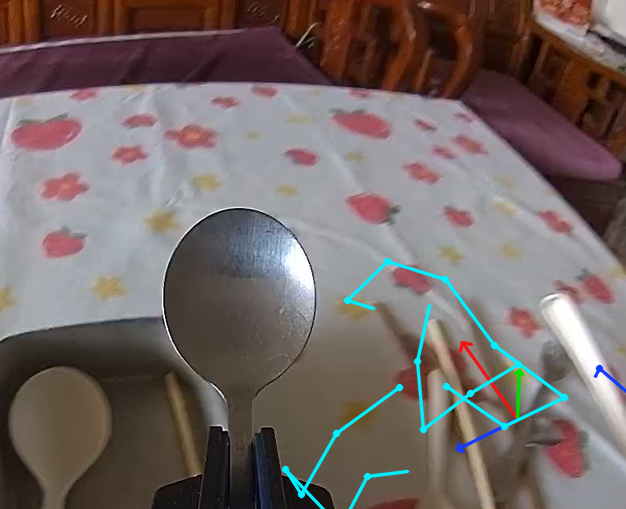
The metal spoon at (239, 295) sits 0.134 m from the camera.
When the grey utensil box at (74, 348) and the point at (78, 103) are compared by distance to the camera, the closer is the grey utensil box at (74, 348).
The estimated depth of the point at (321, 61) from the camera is 1.094 m.
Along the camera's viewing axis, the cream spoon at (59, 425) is 0.229 m out.
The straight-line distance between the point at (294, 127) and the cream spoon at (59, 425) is 0.440 m.
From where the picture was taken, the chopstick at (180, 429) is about 0.263 m away.
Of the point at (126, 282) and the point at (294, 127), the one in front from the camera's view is the point at (126, 282).
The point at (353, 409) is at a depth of 0.308 m.
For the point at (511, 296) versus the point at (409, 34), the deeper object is the point at (409, 34).
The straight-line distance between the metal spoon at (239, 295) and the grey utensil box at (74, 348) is 0.163 m.
